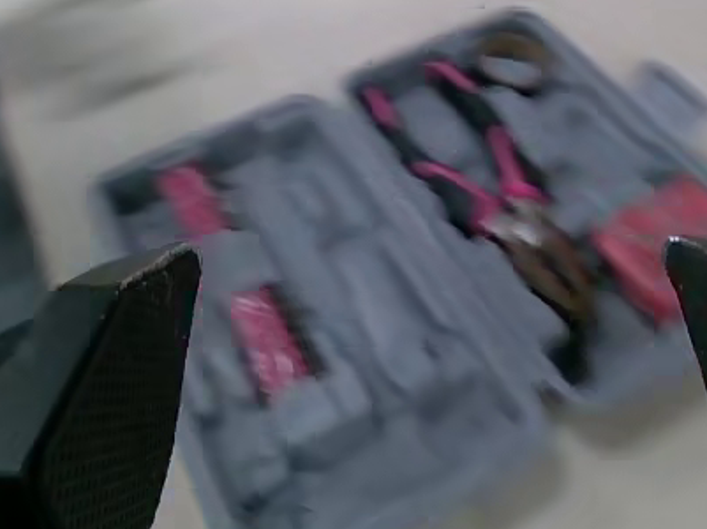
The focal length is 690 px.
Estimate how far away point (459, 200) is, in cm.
30.9
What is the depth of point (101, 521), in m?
0.065
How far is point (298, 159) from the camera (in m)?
0.334
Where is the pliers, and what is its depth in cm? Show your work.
Pixel: (510, 216)
Opposite edges: (459, 228), (538, 168)
Apparent span = √((538 − 459)² + (228 − 168)²) = 99 px
Real span ≈ 4.6 cm
Depth = focal length × real span ÷ apparent span = 690 × 4.6 ÷ 99 = 32.1 cm
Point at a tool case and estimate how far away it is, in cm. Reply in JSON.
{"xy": [409, 409], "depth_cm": 25.5}
